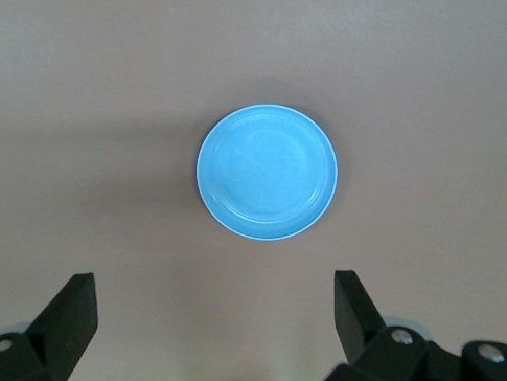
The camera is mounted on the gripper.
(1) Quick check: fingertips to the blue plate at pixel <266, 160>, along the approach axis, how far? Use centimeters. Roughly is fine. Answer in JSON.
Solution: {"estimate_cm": 43}
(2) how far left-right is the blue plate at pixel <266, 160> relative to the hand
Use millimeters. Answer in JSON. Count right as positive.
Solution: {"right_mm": 50}
